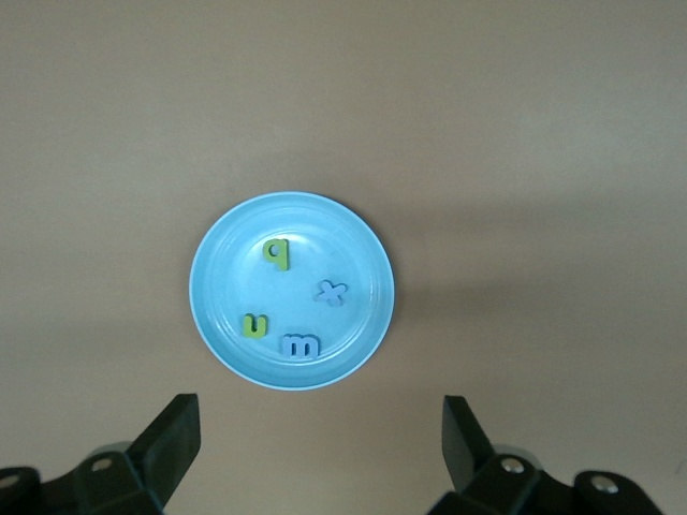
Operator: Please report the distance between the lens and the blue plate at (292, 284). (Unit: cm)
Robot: 43
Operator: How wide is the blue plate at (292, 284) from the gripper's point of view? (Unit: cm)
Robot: 20
